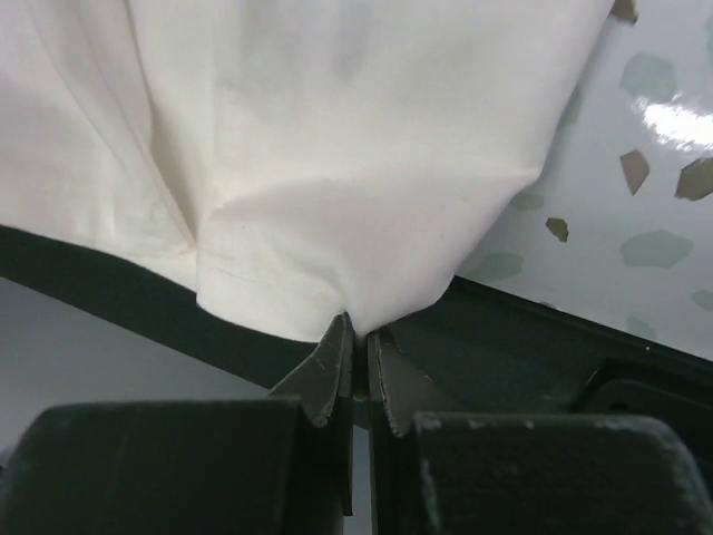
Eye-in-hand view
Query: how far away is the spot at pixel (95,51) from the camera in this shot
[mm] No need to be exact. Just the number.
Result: 156
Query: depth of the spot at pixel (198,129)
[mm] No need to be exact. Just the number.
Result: 164
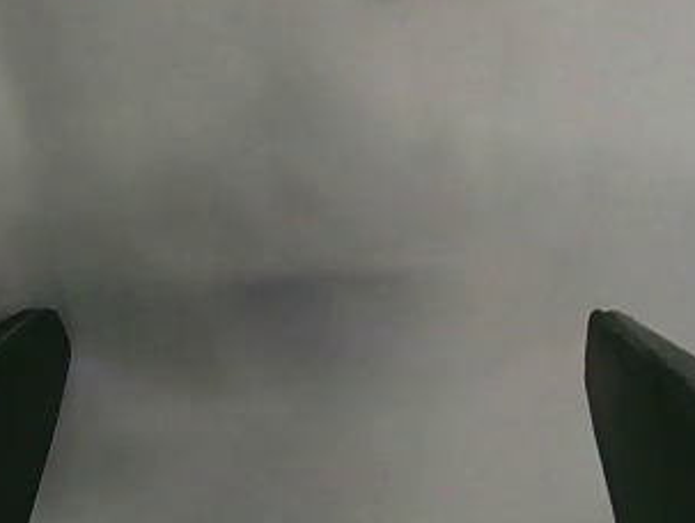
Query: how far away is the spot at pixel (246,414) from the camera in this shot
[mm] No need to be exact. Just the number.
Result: 184
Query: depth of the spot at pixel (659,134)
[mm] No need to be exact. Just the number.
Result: 214
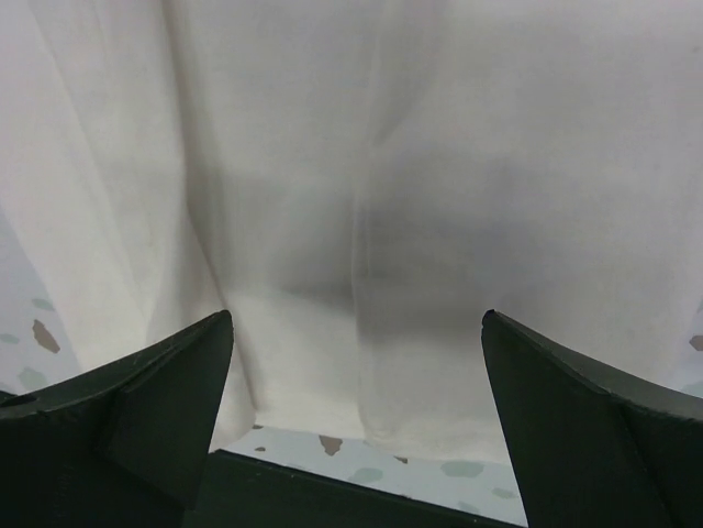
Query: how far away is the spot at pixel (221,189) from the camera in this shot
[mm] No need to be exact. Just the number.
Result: 152
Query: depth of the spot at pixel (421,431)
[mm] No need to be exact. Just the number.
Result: 200
